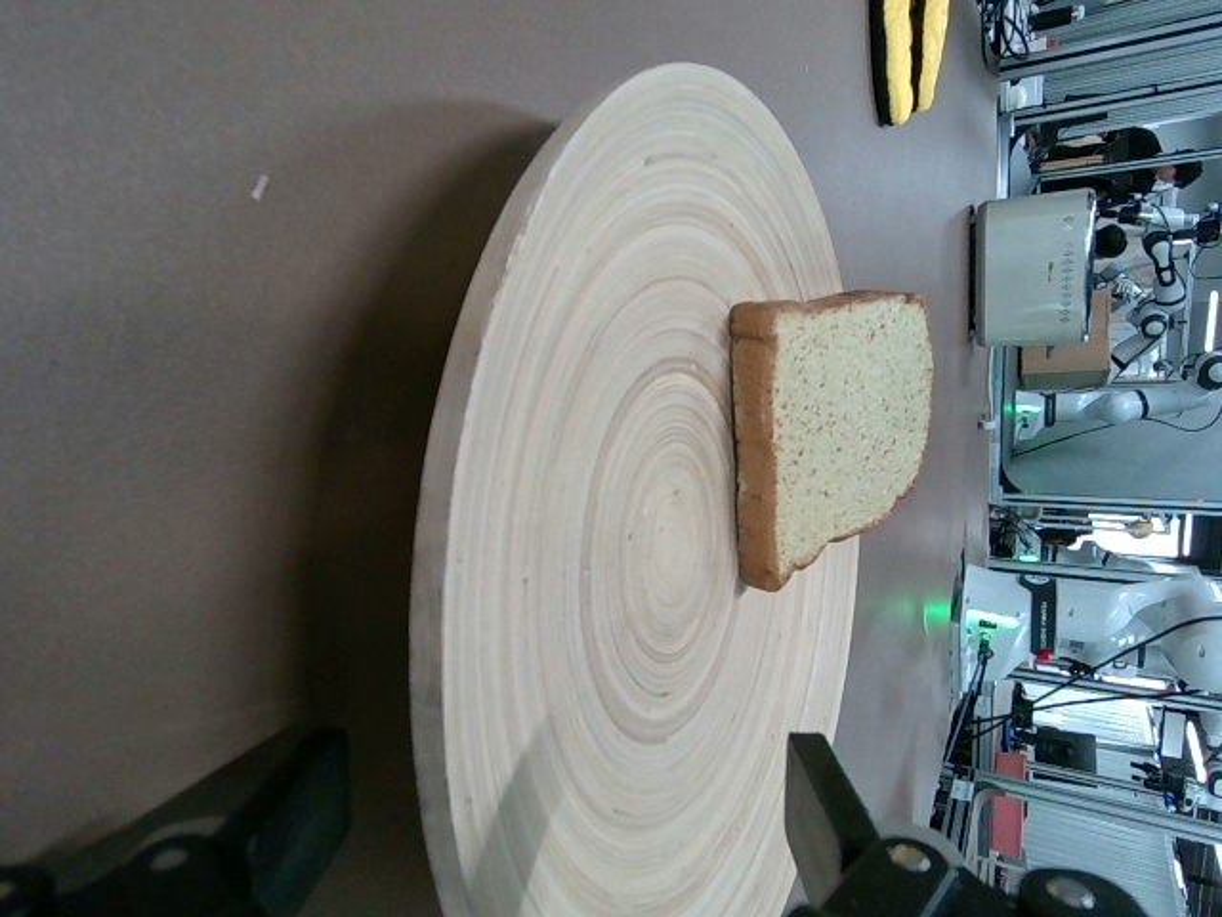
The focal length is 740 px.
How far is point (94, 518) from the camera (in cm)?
11.1
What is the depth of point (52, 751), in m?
0.107
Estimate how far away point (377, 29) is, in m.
0.155
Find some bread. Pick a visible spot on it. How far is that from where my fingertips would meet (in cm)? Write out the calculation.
Where the fingertips would meet: at (570, 746), depth ≈ 16.4 cm
Bread: at (833, 373), depth ≈ 30.4 cm
Forward = object depth − fingertip depth = 30.4 − 16.4 = 14.0 cm
Right of the fingertips ≈ 9.9 cm
Down from the fingertips ≈ -10.1 cm
Total distance = √(forward² + right² + down²) = √(14.0² + 9.9² + (-10.1)²) = 19.9 cm
